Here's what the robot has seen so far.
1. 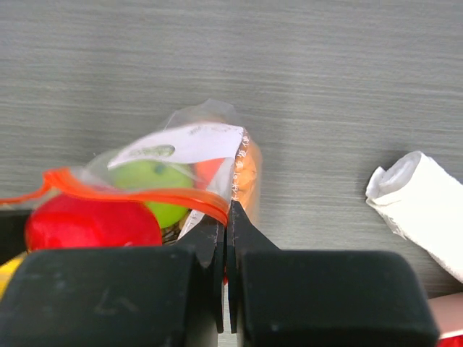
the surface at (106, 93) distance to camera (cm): 35.2
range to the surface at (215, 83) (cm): 35.6
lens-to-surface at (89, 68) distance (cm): 35.2
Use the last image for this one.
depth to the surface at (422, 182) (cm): 29.4
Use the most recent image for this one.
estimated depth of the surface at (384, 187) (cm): 32.5
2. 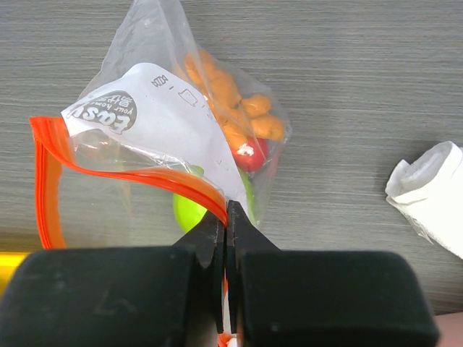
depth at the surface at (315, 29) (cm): 32.3
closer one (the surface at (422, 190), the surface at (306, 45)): surface at (422, 190)
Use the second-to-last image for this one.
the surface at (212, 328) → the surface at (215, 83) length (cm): 32.0
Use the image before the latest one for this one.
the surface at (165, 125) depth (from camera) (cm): 35.0
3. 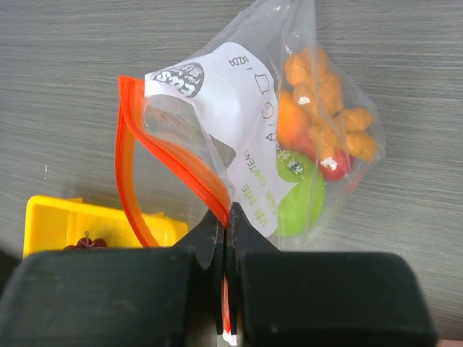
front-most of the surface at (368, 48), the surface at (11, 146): surface at (368, 48)
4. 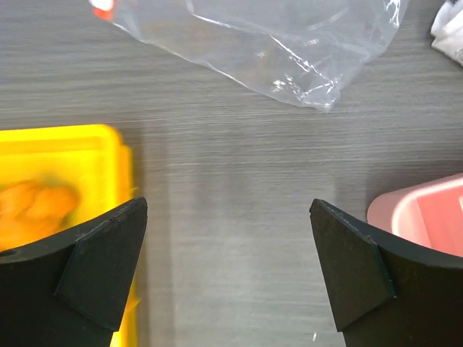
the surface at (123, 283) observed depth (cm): 11.9
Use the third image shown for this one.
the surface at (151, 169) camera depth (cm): 40.8
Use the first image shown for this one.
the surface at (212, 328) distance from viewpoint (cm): 7.6
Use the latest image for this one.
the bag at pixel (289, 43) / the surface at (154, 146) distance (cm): 19.0
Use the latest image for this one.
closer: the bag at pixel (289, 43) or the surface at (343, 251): surface at (343, 251)
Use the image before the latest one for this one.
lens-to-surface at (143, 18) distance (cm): 40.9
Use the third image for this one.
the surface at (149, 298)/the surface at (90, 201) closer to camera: surface at (149, 298)
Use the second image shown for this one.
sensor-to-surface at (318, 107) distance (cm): 32.3
